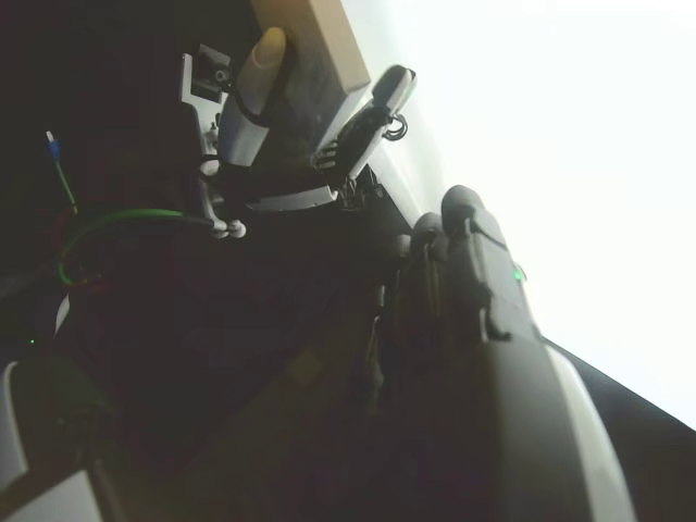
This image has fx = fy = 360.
[INFO] measured depth of the spot at (399, 216): 60.5 cm
[INFO] distance camera to the spot at (425, 199): 55.3 cm
[INFO] real distance the spot at (399, 216) to the spot at (425, 199): 6.6 cm
